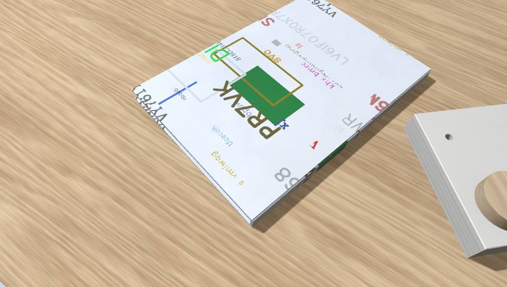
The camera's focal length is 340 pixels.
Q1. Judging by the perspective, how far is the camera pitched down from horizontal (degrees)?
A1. 57°

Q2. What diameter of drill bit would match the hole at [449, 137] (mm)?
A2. 5 millimeters

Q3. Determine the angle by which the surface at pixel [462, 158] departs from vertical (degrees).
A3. 90°

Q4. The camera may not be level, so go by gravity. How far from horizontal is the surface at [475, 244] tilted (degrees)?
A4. 90°

